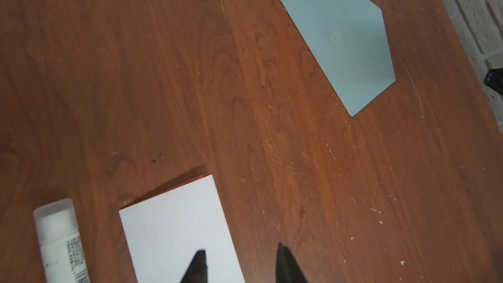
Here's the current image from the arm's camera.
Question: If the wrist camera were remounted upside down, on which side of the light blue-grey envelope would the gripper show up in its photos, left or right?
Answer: right

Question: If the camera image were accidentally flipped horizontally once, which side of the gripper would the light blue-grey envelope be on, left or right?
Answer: left

